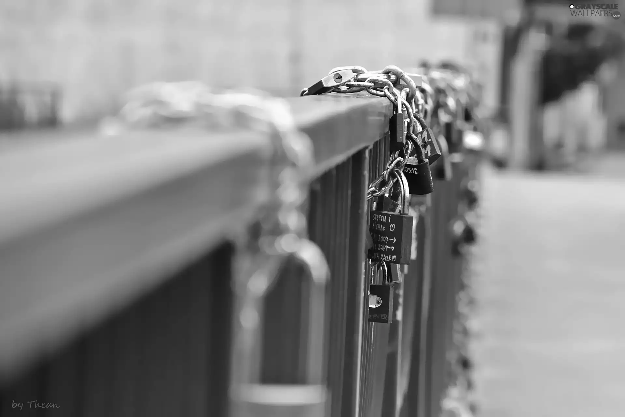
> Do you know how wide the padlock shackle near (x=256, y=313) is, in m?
0.044 m
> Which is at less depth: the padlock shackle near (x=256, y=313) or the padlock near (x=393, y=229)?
The padlock shackle
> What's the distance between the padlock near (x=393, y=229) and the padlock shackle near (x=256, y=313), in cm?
49.6 cm
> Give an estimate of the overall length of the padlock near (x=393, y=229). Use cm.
7.4 cm
